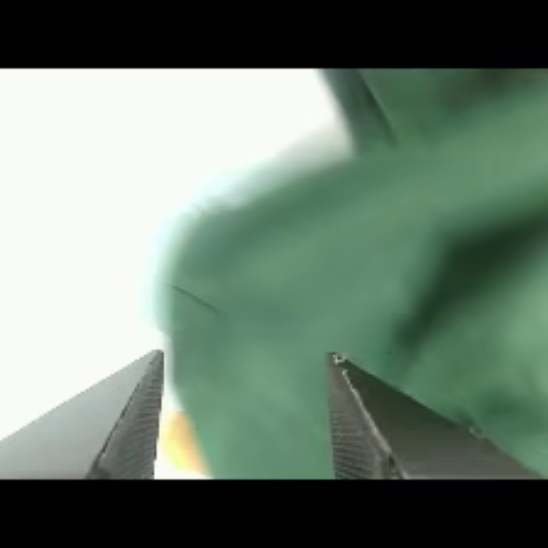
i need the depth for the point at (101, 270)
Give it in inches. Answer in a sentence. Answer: The depth of the point at (101, 270) is 10.5 inches.
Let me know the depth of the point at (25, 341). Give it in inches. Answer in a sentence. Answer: From where the picture was taken, the point at (25, 341) is about 10.4 inches away.
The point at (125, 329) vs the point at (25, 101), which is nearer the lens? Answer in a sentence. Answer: Of the point at (125, 329) and the point at (25, 101), the camera is closer to the point at (25, 101).
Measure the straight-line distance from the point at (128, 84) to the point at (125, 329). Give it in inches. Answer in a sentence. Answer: The point at (125, 329) lies at a distance from the point at (128, 84) of about 4.3 inches.
